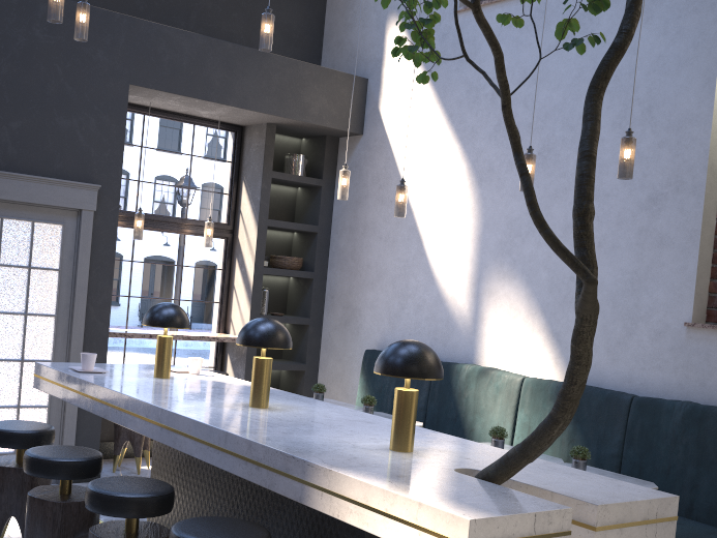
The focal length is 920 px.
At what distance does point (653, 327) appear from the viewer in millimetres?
5807

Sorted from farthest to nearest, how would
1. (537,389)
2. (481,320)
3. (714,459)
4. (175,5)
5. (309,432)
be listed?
1. (175,5)
2. (481,320)
3. (537,389)
4. (714,459)
5. (309,432)

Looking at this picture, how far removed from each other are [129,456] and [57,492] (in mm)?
3550

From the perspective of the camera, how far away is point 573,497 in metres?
2.89

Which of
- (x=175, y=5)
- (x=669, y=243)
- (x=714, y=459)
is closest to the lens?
(x=714, y=459)

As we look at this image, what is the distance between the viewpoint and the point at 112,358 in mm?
7655

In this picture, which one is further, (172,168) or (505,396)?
(172,168)

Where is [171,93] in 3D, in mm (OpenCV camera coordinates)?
(-1445, -1351, 7088)

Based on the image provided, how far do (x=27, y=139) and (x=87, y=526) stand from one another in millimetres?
3224

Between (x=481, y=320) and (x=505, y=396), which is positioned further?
(x=481, y=320)

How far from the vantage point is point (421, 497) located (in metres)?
2.68

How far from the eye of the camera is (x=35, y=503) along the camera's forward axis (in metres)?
4.16

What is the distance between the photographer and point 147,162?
7.79 meters

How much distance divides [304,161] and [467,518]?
246 inches

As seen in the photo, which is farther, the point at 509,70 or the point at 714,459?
the point at 509,70

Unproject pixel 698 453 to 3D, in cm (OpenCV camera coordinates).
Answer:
(194, 106, 528)

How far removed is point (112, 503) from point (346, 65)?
18.9 ft

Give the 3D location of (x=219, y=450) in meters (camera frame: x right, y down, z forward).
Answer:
(-0.54, 0.70, 3.51)

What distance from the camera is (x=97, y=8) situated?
669 centimetres

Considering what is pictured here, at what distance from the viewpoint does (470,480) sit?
2993mm

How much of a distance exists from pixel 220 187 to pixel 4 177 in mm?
2327

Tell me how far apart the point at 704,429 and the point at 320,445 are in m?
2.86

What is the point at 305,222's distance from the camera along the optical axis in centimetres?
859
